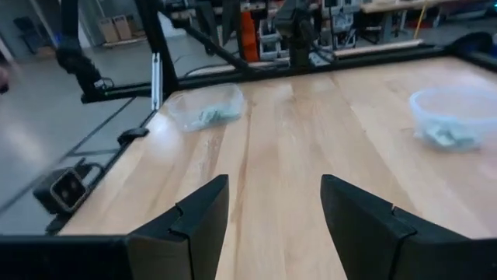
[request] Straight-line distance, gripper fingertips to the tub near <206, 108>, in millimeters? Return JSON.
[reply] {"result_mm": 399}
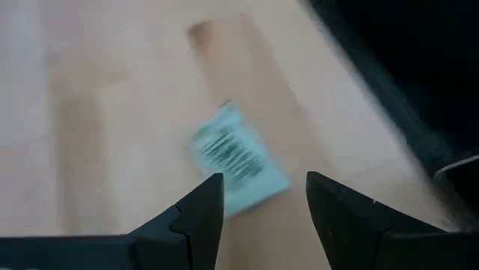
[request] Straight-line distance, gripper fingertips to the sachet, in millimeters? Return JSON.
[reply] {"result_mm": 18}
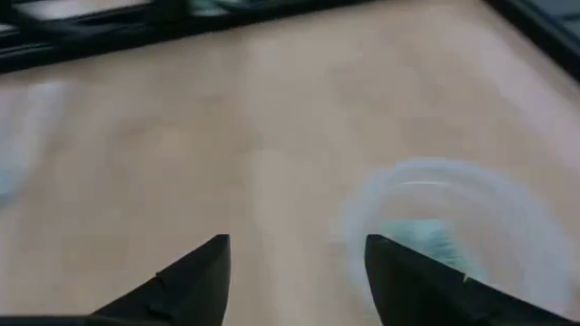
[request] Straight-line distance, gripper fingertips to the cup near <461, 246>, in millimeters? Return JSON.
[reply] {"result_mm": 154}
